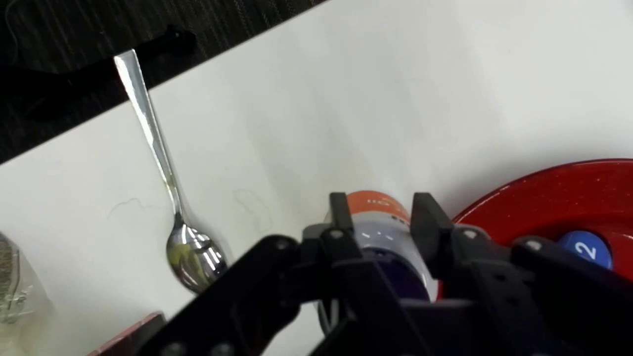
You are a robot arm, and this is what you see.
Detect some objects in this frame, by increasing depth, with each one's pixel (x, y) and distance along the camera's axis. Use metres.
1. blue round object: [586, 244]; 0.221 m
2. red plate: [595, 197]; 0.221 m
3. silver metal spoon: [196, 258]; 0.274 m

